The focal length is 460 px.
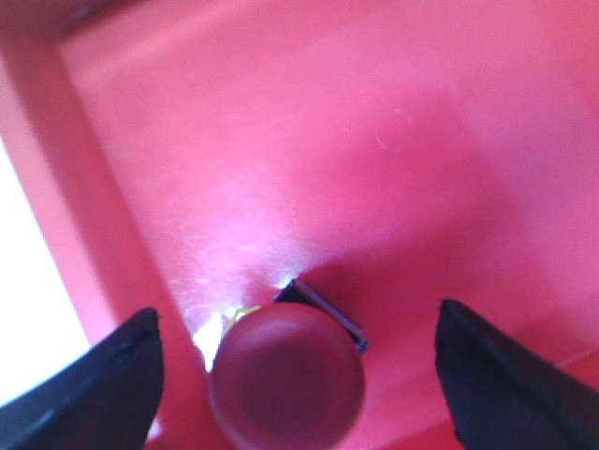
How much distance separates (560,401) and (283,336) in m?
0.06

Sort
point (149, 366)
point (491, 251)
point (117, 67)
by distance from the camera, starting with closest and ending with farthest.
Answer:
point (149, 366) < point (491, 251) < point (117, 67)

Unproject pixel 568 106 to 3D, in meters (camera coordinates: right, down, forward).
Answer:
(0.108, -0.043, 0.185)

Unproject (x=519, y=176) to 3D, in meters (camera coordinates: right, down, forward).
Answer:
(0.089, -0.015, 0.185)

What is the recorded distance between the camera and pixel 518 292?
18.2 cm

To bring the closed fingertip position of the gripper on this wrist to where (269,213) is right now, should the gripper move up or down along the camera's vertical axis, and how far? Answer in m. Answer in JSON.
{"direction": "up", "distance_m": 0.032}

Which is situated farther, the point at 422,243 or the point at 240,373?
the point at 422,243

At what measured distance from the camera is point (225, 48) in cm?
20.1

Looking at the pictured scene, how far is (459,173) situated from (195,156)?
0.11m

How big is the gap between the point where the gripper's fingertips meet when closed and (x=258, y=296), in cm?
7.7

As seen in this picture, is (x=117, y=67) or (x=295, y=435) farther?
(x=117, y=67)

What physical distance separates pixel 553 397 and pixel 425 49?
15.4 cm

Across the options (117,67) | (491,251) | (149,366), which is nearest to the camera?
(149,366)

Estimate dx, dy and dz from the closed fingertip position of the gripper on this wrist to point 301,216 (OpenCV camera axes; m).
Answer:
(-0.001, -0.031, 0.076)

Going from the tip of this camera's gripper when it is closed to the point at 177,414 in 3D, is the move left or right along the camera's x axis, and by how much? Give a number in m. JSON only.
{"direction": "left", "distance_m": 0.047}

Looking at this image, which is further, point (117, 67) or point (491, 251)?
point (117, 67)

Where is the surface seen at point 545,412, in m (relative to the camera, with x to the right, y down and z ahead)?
(0.037, 0.030, 0.069)

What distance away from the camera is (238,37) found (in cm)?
20.0

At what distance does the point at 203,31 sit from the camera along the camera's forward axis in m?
0.20

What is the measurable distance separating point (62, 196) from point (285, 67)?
0.338ft

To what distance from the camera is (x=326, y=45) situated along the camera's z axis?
196 millimetres

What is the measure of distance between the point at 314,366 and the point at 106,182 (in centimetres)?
13.0

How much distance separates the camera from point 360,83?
7.66 inches

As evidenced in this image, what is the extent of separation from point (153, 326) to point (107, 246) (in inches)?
3.44

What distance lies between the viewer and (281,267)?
19.1cm

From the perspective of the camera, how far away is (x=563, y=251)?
182mm

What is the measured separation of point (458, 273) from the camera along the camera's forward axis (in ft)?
0.60
